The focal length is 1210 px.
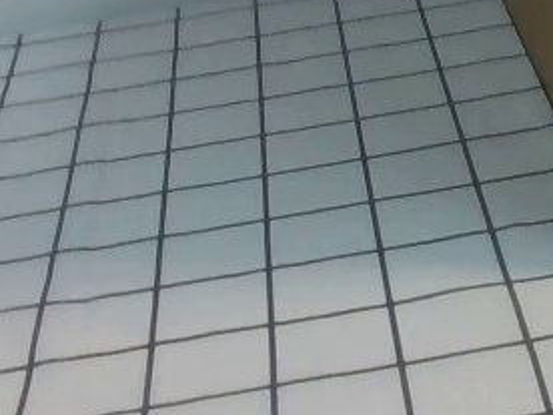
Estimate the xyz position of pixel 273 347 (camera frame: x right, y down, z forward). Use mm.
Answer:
(-1, 54, 470)

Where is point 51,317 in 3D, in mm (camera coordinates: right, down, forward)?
(-93, 46, 517)

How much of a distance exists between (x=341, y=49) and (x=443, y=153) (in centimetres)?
13.8

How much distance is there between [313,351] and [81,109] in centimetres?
26.9

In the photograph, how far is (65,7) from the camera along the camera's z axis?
78.7 cm

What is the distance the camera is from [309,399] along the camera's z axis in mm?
440

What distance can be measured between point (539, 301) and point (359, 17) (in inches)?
11.88

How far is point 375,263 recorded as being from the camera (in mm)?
506

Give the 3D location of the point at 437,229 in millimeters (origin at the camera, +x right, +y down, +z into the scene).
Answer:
(69, 9, 519)

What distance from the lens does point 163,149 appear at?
2.046 feet

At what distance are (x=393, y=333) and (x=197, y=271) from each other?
0.102 m

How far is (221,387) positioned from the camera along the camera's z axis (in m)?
0.456

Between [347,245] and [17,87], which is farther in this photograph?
[17,87]

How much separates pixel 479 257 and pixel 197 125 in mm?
200

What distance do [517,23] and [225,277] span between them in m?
0.247

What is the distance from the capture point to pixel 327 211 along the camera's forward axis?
0.548 metres

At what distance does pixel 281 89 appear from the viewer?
2.164 feet

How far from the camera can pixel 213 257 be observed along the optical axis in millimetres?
533

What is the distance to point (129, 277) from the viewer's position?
0.531 metres
